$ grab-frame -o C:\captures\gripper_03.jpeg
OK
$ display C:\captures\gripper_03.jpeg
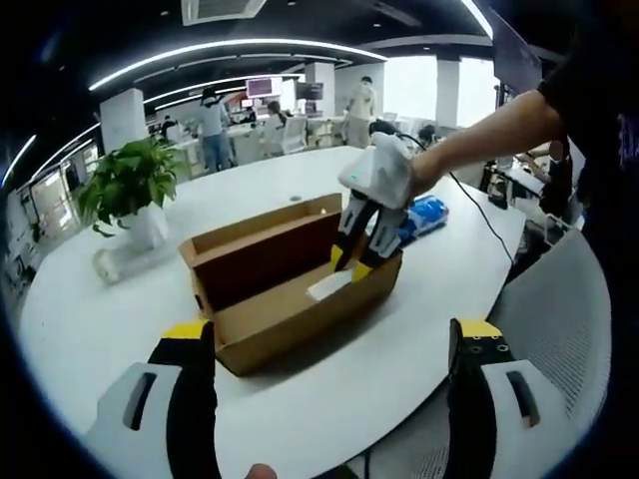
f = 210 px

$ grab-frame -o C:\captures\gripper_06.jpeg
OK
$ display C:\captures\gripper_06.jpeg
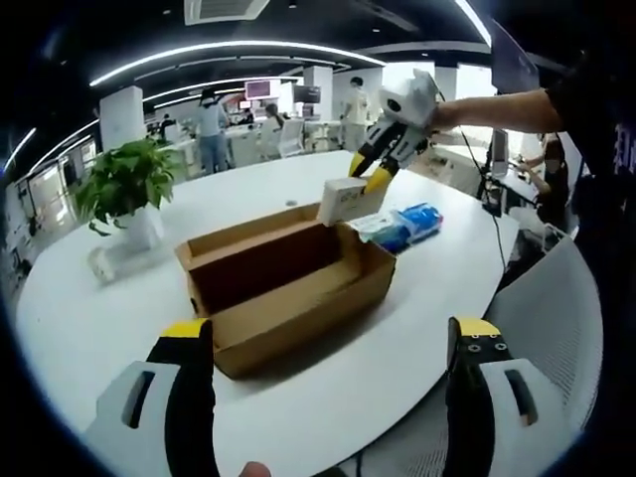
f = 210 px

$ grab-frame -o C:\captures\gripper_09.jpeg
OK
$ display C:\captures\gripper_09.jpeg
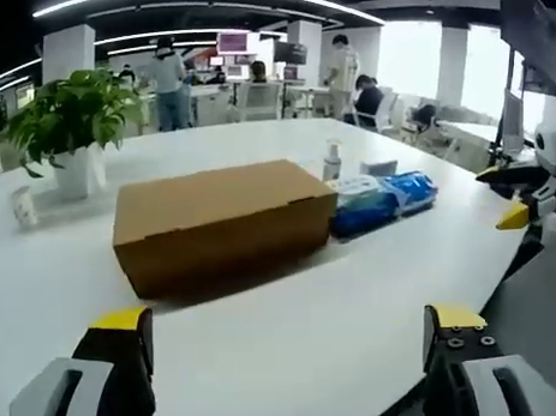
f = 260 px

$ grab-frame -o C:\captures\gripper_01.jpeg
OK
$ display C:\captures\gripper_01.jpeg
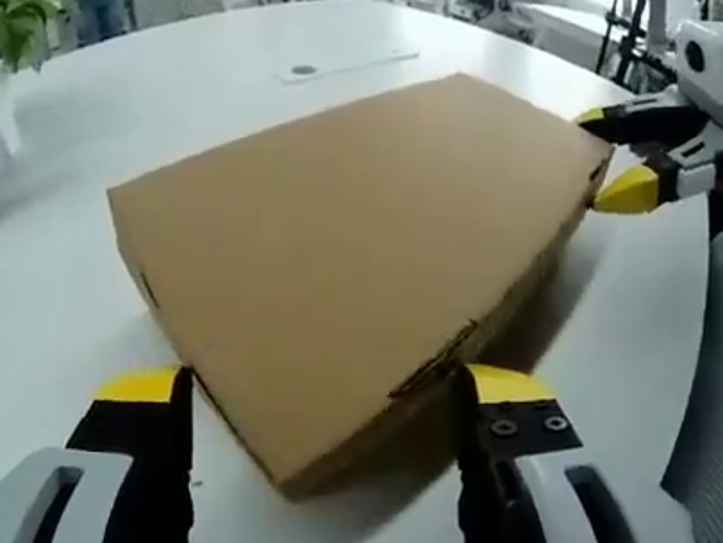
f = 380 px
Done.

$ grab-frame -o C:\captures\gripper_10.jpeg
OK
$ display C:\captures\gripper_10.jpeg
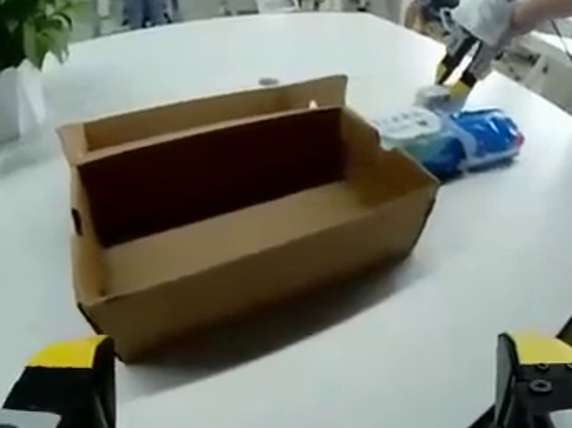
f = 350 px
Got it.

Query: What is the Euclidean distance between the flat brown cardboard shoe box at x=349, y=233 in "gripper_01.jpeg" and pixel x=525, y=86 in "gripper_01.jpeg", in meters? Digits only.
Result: 0.590
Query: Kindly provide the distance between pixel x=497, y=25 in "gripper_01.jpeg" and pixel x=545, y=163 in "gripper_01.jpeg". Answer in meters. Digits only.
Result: 4.618
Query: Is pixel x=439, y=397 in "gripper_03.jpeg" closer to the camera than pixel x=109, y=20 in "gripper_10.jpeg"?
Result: Yes.
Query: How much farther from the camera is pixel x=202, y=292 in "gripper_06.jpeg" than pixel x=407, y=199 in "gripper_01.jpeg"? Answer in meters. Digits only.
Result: 0.134
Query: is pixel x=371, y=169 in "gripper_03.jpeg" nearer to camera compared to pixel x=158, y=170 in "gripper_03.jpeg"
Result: Yes.
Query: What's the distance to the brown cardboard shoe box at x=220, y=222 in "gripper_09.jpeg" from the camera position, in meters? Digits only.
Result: 0.281
